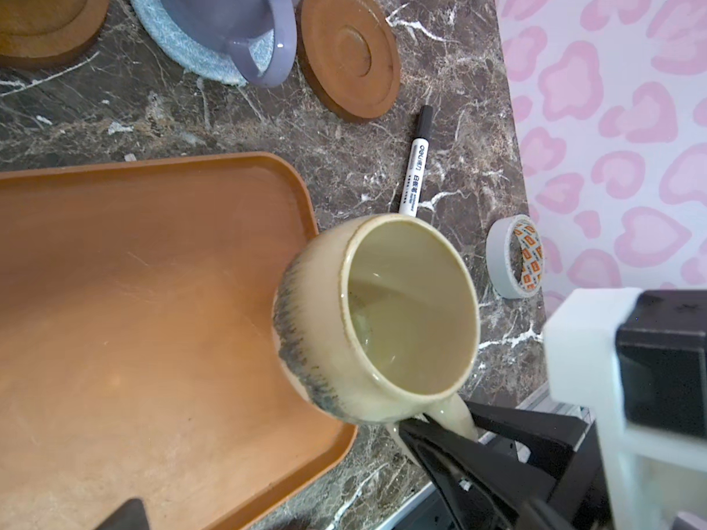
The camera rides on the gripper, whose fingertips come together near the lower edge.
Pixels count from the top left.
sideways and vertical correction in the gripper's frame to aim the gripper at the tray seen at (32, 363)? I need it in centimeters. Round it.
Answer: Move 15 centimeters left and 3 centimeters down.
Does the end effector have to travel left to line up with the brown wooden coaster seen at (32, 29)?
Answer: yes
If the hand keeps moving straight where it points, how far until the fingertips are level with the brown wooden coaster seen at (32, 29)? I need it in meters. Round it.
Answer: About 0.18 meters along the axis.
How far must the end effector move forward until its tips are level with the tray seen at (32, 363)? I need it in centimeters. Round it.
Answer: 10 centimeters in the pointing direction.
